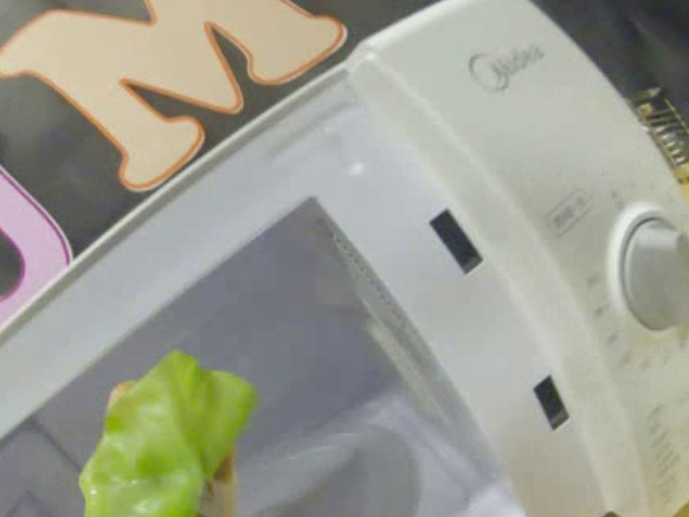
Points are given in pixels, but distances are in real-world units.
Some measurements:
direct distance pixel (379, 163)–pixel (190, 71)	49.7 cm
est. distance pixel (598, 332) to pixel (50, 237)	57.5 cm
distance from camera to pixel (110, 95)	55.0 cm
